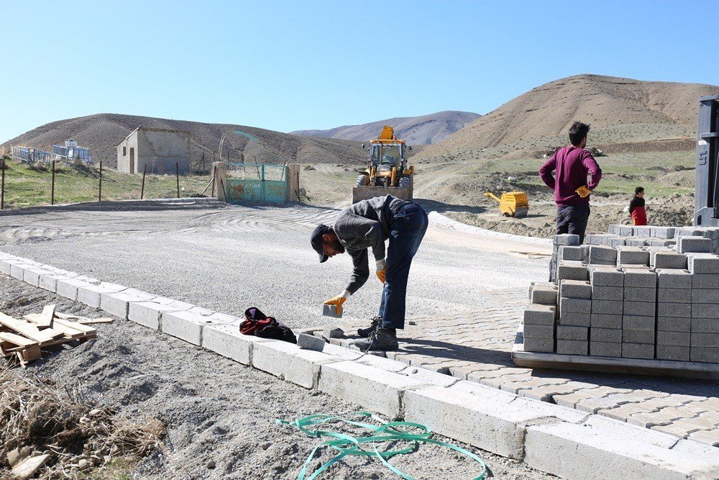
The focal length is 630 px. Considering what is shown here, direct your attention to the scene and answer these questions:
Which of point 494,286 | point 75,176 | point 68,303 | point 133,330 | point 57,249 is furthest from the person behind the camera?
point 75,176

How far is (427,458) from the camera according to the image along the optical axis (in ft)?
11.1

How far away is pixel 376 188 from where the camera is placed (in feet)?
73.9

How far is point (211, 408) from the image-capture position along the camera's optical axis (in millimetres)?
4043

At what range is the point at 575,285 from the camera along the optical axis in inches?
172

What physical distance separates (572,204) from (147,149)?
3902 cm

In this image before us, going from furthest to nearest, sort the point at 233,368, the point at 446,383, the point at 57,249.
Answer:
the point at 57,249 > the point at 233,368 > the point at 446,383

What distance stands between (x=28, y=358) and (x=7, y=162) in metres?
34.1

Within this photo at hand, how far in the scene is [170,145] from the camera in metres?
42.3

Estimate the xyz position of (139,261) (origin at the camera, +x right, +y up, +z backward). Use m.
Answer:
(-3.83, -0.37, -10.88)

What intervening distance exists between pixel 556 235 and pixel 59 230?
47.5ft

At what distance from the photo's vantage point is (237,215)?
22.6 metres

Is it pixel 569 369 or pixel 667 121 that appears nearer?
pixel 569 369

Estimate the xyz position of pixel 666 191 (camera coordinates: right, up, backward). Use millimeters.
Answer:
(14434, 2296, -29422)

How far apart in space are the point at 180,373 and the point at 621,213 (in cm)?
1672

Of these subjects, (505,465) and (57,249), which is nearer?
(505,465)

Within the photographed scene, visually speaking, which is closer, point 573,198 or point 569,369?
point 569,369

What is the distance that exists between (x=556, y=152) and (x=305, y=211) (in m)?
19.3

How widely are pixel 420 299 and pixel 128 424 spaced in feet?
14.6

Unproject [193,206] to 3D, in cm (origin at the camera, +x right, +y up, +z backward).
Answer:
(-672, 134, -2530)

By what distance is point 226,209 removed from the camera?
25.5 metres

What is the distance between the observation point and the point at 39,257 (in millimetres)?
10969

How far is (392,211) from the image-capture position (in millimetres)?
5129
